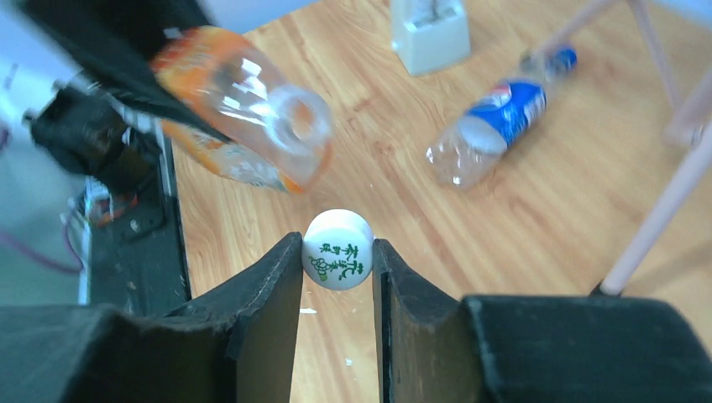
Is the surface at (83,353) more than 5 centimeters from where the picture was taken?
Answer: Nope.
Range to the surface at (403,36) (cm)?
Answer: I'd estimate 49.2 centimeters.
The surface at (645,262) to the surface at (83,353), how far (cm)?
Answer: My estimate is 40.4 centimeters.
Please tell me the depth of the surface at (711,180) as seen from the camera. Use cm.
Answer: The camera is 34.2 centimeters from the surface at (711,180).
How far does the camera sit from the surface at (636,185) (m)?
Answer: It's 0.356 meters away.
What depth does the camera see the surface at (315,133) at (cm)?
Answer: The depth is 17.3 centimeters.
